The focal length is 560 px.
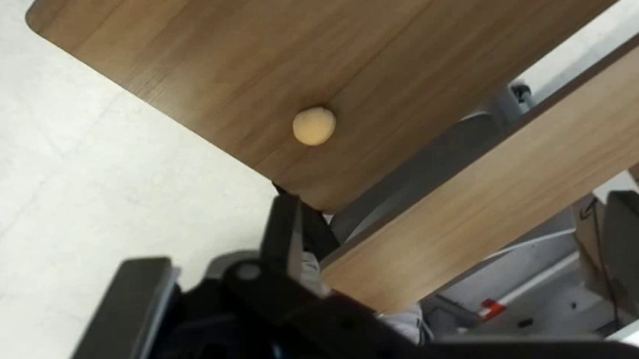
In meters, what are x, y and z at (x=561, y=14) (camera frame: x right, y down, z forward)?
(0.270, -0.184, 0.596)

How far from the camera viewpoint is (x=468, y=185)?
1.929 ft

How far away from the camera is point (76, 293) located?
1.948m

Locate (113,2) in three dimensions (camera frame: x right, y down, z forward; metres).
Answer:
(-0.203, -0.176, 0.563)

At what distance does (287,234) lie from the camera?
0.438 ft

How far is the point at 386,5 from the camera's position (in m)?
0.581

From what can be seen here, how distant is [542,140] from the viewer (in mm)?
551

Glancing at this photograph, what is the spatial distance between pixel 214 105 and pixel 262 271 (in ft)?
1.832

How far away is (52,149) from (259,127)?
3.452 ft

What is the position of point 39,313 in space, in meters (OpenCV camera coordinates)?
(-0.948, 0.454, 2.003)

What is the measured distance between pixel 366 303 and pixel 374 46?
324 mm

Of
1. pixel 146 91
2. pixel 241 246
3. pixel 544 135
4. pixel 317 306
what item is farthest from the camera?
pixel 241 246

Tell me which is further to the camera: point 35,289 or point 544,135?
point 35,289

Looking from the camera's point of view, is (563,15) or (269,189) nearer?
(563,15)

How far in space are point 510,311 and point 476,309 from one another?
10.7cm

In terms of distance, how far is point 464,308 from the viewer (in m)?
1.810

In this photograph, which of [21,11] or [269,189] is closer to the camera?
[21,11]

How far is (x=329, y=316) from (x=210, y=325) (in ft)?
0.102

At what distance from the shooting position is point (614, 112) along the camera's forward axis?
53.3 cm

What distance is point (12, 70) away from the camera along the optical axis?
4.464ft

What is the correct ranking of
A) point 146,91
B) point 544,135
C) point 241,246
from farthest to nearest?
point 241,246 → point 146,91 → point 544,135

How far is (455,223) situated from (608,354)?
1.796 ft

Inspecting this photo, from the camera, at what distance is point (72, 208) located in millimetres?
1677
